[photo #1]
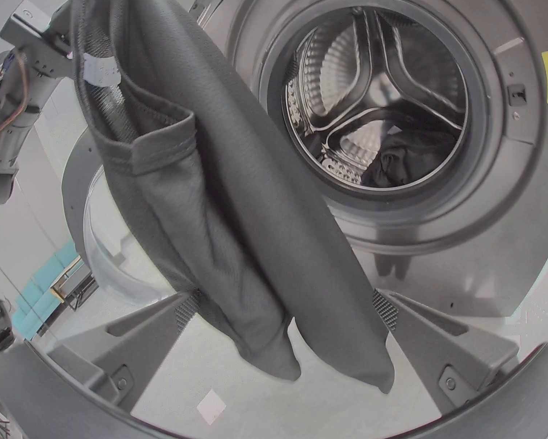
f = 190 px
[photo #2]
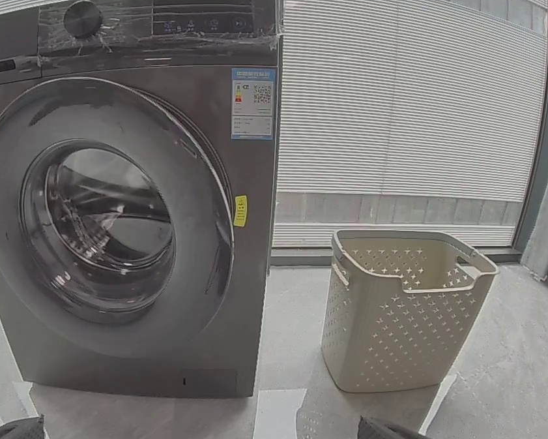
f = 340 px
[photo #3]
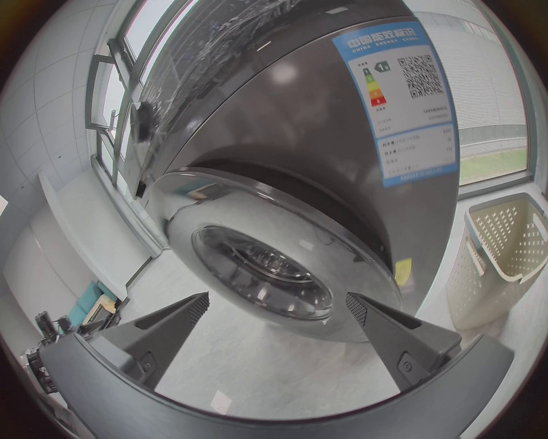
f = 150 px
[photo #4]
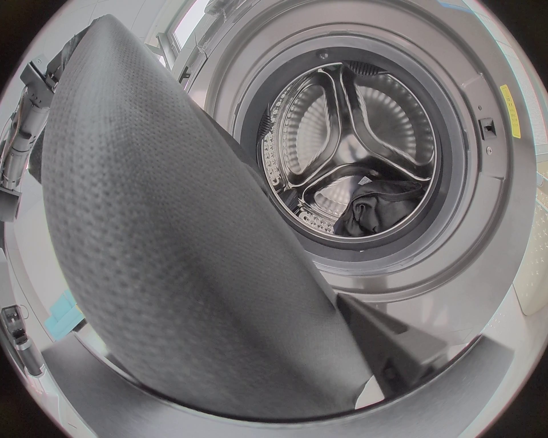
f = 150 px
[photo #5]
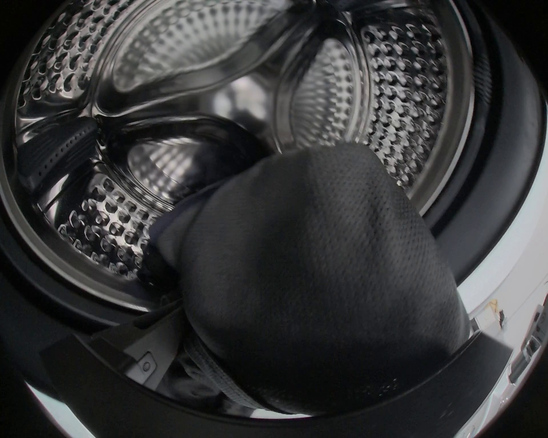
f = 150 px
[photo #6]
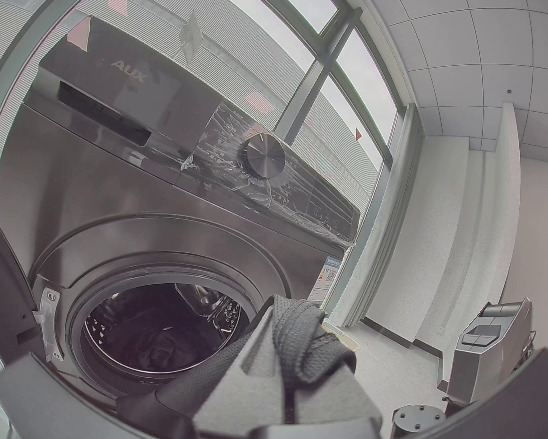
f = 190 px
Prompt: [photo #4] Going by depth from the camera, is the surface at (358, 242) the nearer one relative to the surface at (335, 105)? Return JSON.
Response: {"answer": true}

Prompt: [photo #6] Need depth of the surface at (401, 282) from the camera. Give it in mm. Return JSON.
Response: {"answer_mm": 1914}

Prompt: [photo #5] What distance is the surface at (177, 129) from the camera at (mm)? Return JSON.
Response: {"answer_mm": 170}

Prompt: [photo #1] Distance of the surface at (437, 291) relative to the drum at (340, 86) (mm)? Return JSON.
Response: {"answer_mm": 529}

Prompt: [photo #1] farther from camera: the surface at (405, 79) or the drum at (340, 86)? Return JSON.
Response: {"answer": "drum at (340, 86)"}

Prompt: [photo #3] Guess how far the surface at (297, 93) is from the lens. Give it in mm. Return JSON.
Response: {"answer_mm": 81}

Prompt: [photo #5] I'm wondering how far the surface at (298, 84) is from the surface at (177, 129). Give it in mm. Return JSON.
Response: {"answer_mm": 190}

